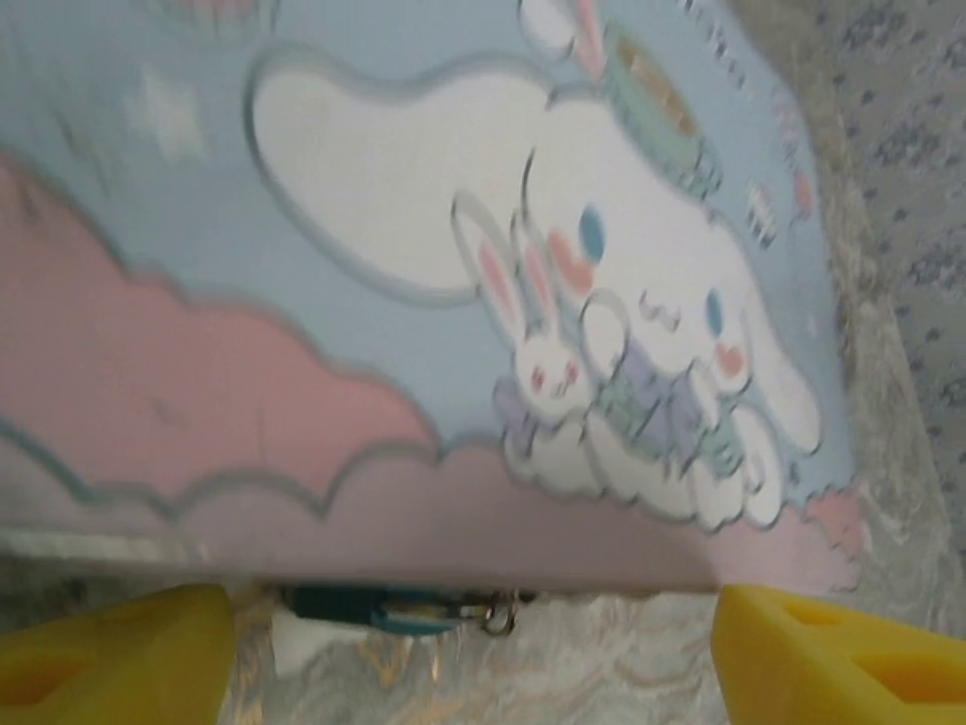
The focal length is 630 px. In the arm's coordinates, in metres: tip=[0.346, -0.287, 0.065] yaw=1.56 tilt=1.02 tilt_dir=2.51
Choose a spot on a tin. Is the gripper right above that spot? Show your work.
Tin: pixel (423, 238)
Where the gripper would land: (307, 612)
Gap right in the picture ≈ -0.032 m (as if seen from straight overhead; perspective puts the point's pixel right of the landing spot)
Gap up in the picture ≈ 0.039 m
Picture right, in the arm's axes = (cos(yaw), sin(yaw)) = (cos(1.56), sin(1.56)) = (0.011, 1.000)
Picture up, in the arm's axes = (-sin(yaw), cos(yaw)) = (-1.000, 0.011)
Move = gap right × picture right + gap up × picture up = -0.032 × (0.011, 1.000) + 0.039 × (-1.000, 0.011) = (-0.039, -0.032) m
Goal = tip + move = (0.346, -0.287) + (-0.039, -0.032) = (0.307, -0.319) m
Length of the move = √((-0.039)² + (-0.032)²) = 0.050 m
Lined up (within 0.02 m)? 0.050 ≥ 0.02, so no
